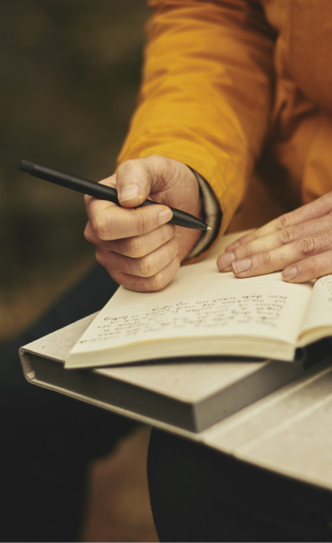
Q: Okay, the spot at pixel (x=202, y=404) versus the black pen at (x=101, y=191): which one's closer to the camera?
A: Of the black pen at (x=101, y=191) and the spot at pixel (x=202, y=404), the one nearer the lens is the spot at pixel (x=202, y=404).
Q: Okay, the spot at pixel (x=158, y=407) versus the spot at pixel (x=321, y=6): which one's closer to the camera?
A: Of the spot at pixel (x=321, y=6) and the spot at pixel (x=158, y=407), the one nearer the lens is the spot at pixel (x=158, y=407).
Q: I want to know how far the spot at pixel (x=202, y=404) is from the black pen at (x=101, y=191).
A: The distance from the spot at pixel (x=202, y=404) to the black pen at (x=101, y=191) is 166 mm.
Q: How far into the scene is the spot at pixel (x=190, y=122), counting from the camera?
A: The spot at pixel (x=190, y=122) has a depth from the camera of 484 mm.
Q: How far is the spot at pixel (x=190, y=122) from the spot at pixel (x=158, y=407)?
A: The actual distance between the spot at pixel (x=190, y=122) and the spot at pixel (x=158, y=407) is close to 264 mm.
